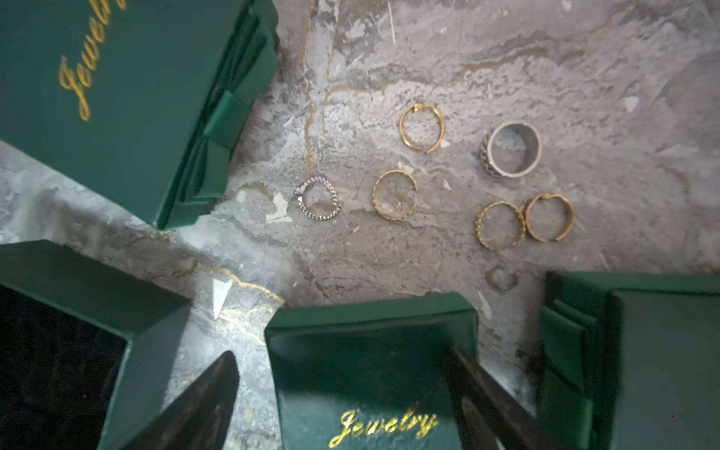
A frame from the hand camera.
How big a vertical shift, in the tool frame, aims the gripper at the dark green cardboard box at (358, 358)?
0.003 meters up in the wrist view.
